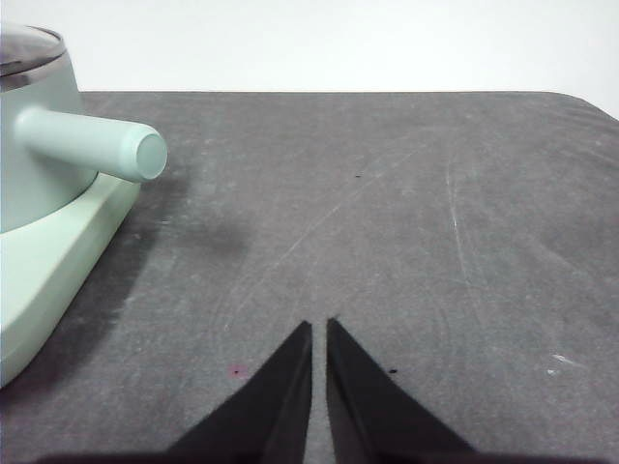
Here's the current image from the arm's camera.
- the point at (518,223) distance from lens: 38 cm.
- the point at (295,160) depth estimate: 48 cm.
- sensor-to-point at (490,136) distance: 55 cm.
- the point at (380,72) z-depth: 67 cm.
